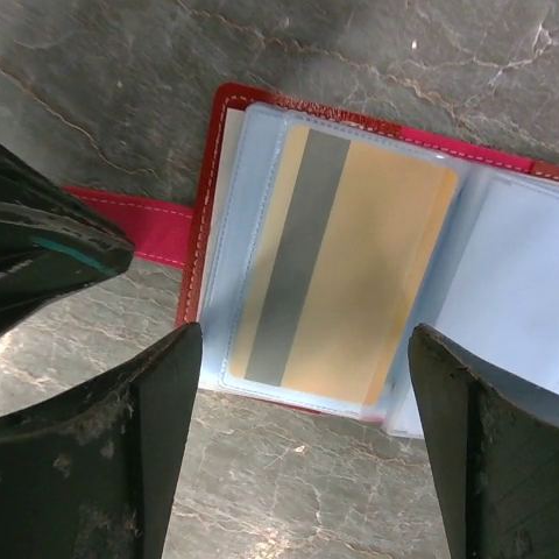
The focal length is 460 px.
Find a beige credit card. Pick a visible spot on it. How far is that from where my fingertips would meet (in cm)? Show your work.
Where the fingertips would meet: at (303, 335), depth ≈ 14.9 cm
Beige credit card: at (356, 209), depth ≈ 14.2 cm
Forward = object depth - fingertip depth = 14.2 - 14.9 = -0.7 cm
Right of the fingertips ≈ 1.7 cm
Down from the fingertips ≈ -4.0 cm
Distance = √(forward² + right² + down²) = √((-0.7)² + 1.7² + (-4.0)²) = 4.4 cm
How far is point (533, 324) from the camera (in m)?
0.154
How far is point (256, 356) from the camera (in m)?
0.157
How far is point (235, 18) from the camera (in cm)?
13.7
